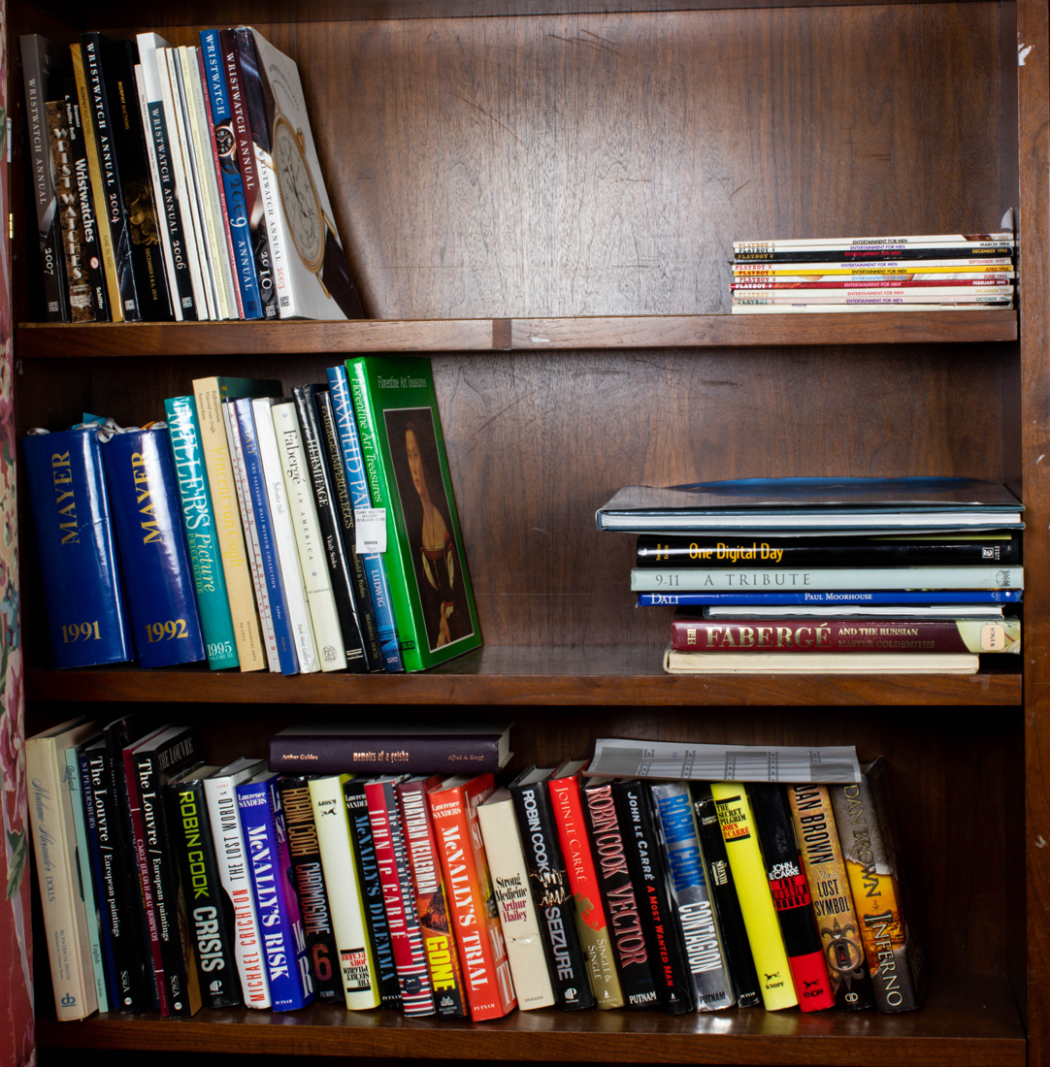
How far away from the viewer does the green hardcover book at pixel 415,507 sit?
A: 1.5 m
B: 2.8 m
A: 1.5 m
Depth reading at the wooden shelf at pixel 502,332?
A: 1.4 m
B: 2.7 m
A: 1.4 m
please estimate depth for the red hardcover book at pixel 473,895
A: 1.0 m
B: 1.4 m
B: 1.4 m
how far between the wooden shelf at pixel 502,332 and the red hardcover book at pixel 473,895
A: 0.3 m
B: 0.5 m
B: 0.5 m
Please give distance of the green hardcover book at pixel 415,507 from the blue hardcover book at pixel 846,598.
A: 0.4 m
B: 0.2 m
A: 0.4 m
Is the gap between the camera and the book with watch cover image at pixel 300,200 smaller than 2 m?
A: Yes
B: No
A: Yes
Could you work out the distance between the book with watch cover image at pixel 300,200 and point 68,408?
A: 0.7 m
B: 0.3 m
B: 0.3 m
